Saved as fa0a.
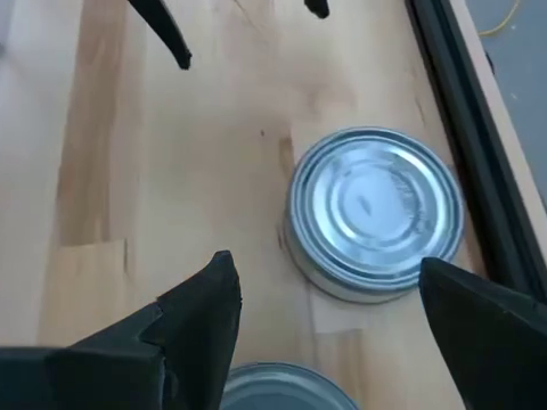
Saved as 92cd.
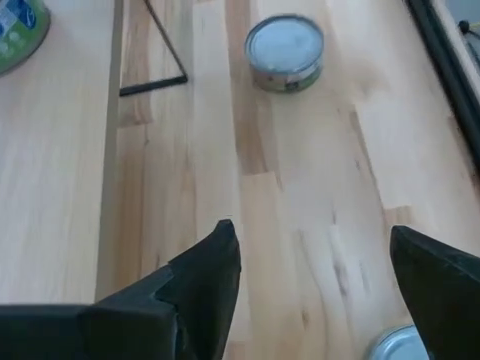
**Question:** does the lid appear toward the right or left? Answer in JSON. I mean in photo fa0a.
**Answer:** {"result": "right"}

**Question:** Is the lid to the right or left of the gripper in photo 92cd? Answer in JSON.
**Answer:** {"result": "right"}

